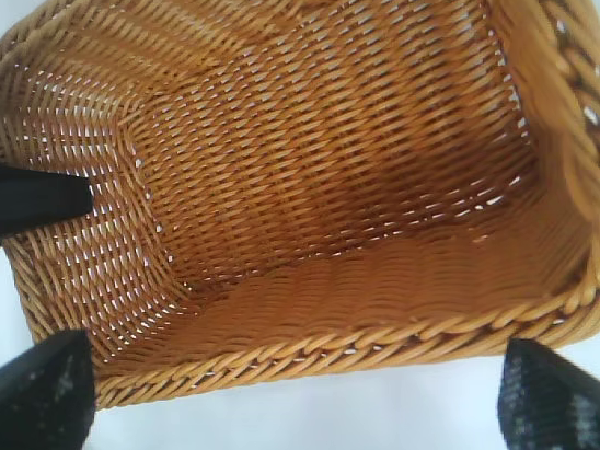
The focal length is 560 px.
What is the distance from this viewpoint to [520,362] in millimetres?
112

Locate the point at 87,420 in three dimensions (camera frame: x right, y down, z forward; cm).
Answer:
(-4.4, 4.1, 11.6)

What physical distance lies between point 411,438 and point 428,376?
4.0cm

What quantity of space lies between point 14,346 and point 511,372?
574 mm

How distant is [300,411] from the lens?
364mm

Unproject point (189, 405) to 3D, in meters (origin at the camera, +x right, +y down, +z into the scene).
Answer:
(-0.086, 0.141, 0.433)

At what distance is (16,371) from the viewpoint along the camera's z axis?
9.5cm

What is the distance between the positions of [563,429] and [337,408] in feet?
0.85

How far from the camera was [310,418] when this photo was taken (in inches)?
14.14

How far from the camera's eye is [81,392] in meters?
0.11

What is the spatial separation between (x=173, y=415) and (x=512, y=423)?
1.245ft

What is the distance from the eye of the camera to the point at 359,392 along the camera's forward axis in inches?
13.01

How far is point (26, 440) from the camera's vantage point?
0.09 m

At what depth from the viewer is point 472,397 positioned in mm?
290

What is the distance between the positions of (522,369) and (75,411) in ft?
0.29

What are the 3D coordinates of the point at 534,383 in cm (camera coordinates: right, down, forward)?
(4.4, 3.0, 10.6)

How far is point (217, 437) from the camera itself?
41.8 centimetres

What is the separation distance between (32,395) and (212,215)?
0.823 feet
